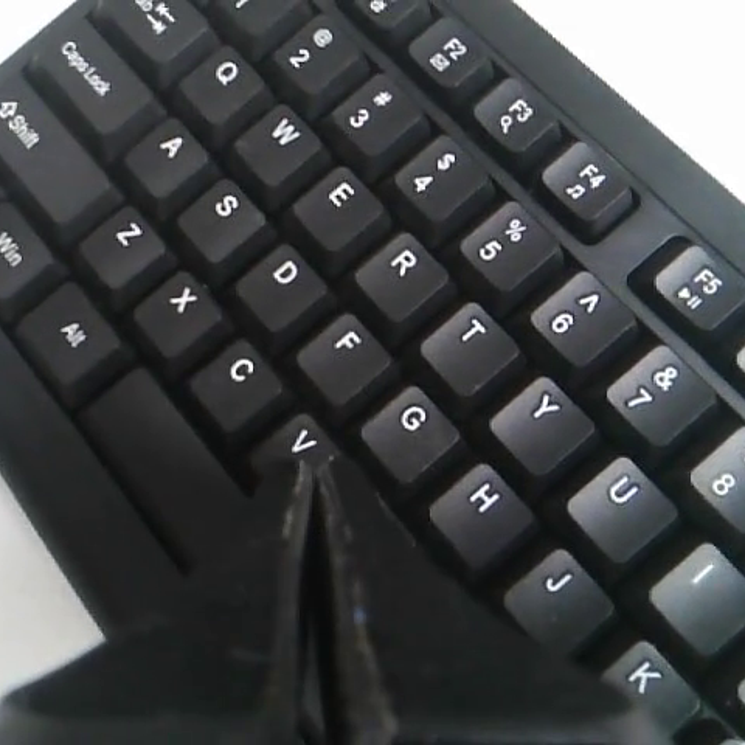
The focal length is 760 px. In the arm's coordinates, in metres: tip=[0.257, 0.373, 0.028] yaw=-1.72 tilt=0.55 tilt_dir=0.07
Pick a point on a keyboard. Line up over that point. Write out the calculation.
Keyboard: pixel (213, 241)
Spot straight below the gripper: (322, 547)
Error right in the picture ≈ -0.023 m
Error up in the picture ≈ 0.059 m
Picture right, in the arm's axes = (cos(yaw), sin(yaw)) = (cos(-1.72), sin(-1.72)) = (-0.149, -0.989)
Picture up, in the arm's axes = (-sin(yaw), cos(yaw)) = (0.989, -0.149)
Move = error right * picture right + error up * picture up = -0.023 * (-0.149, -0.989) + 0.059 * (0.989, -0.149) = (0.062, 0.014) m
Goal = tip + move = (0.257, 0.373) + (0.062, 0.014) = (0.319, 0.387) m
Distance to move = sqrt(0.062^2 + 0.014^2) = 0.064 m
Lined up already (within 0.02 m)? 0.064 >= 0.02, so no
